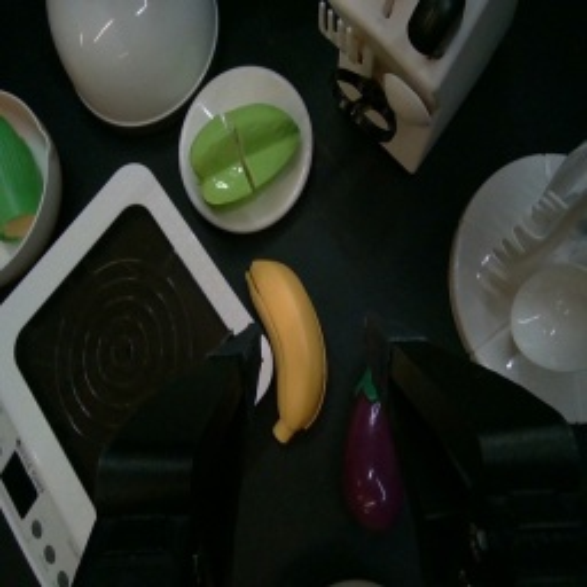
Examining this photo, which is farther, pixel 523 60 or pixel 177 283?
pixel 523 60

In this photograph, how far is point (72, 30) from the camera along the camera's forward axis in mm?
254

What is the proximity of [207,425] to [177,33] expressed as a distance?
0.256 metres

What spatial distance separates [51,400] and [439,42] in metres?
0.270

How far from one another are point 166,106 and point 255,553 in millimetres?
250

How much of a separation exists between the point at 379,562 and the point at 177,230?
0.208 metres

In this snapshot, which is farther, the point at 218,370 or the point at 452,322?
the point at 452,322

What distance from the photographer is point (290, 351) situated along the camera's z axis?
22.7 centimetres

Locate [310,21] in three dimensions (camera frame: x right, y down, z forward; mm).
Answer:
(15, -172, 300)

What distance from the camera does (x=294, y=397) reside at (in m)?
0.227

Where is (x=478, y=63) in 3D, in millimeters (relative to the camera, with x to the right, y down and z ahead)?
(119, -112, 230)

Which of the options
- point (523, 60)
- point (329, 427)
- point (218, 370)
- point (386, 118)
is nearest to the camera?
point (218, 370)

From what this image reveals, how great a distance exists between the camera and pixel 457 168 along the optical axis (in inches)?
10.59

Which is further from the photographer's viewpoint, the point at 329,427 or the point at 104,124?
the point at 104,124

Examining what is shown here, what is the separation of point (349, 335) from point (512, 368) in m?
0.107

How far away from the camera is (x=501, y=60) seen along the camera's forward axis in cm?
28.1

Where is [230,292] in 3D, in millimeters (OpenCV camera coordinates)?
(-40, -1, 230)

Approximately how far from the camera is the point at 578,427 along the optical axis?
0.232 meters

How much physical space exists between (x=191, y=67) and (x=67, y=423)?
209 mm

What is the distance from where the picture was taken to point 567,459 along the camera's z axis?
0.070 meters

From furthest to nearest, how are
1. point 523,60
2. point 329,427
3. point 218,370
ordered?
point 523,60 > point 329,427 > point 218,370

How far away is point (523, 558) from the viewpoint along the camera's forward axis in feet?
0.206

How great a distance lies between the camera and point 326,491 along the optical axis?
9.43 inches
